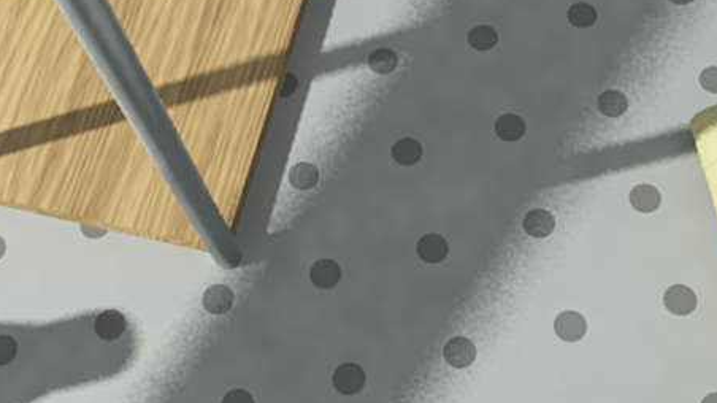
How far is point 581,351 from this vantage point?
45.3cm

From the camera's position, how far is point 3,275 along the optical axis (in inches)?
19.14

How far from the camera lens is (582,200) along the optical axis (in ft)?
1.572

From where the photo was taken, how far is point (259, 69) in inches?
19.87

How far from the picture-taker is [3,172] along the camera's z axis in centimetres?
49.4

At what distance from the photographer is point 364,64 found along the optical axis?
1.686 feet

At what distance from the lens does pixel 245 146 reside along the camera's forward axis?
0.490m

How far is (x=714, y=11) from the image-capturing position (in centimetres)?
51.1

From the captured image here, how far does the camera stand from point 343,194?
48.9 cm
